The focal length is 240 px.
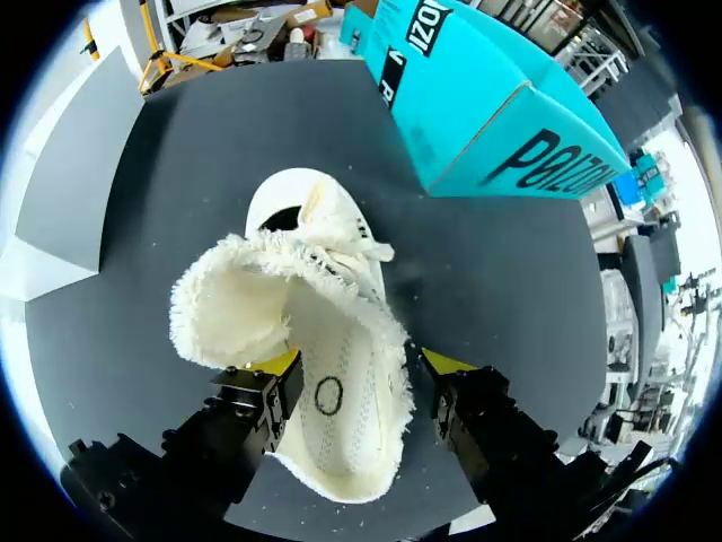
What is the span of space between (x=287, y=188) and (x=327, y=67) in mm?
268

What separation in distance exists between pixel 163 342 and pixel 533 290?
0.403 m

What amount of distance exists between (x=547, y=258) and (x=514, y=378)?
0.170m

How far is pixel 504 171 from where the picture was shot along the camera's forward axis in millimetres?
191

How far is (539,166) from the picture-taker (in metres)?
0.181

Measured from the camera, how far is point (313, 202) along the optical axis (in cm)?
13.1

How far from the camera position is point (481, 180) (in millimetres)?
207

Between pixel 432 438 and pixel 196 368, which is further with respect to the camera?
pixel 432 438

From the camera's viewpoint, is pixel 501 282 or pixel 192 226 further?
pixel 501 282

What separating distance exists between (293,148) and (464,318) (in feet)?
0.786

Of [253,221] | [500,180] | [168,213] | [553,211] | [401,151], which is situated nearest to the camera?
[253,221]

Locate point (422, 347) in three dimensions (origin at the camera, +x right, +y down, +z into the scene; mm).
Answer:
(54, 70, 197)

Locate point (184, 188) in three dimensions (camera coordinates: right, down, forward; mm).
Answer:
(-180, -81, 184)

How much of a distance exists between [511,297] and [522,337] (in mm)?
50

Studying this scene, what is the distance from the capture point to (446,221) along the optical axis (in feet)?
0.754

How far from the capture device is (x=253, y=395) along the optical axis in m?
0.066

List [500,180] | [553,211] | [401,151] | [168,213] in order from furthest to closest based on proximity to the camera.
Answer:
1. [553,211]
2. [401,151]
3. [500,180]
4. [168,213]

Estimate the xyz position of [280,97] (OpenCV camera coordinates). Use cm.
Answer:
(-10.0, -21.0, 22.9)

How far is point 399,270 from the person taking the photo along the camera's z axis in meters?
0.208

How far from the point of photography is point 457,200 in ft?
0.786

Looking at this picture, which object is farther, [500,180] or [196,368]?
[500,180]

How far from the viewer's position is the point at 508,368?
8.23 inches

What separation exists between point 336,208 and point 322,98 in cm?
20.9
